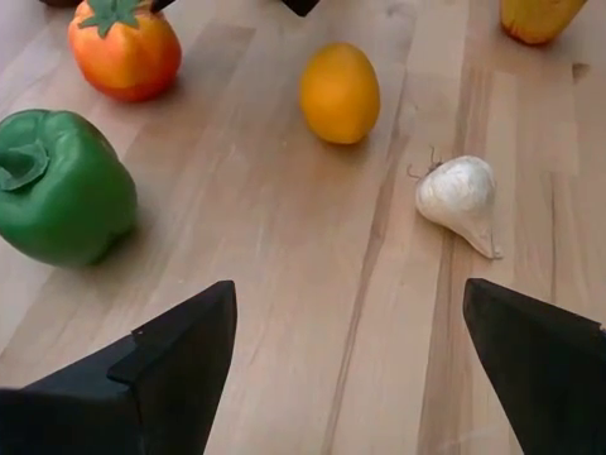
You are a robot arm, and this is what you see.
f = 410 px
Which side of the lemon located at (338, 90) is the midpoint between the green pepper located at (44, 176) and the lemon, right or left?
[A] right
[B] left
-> B
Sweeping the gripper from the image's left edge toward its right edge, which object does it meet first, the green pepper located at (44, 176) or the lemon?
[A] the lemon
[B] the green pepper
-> B
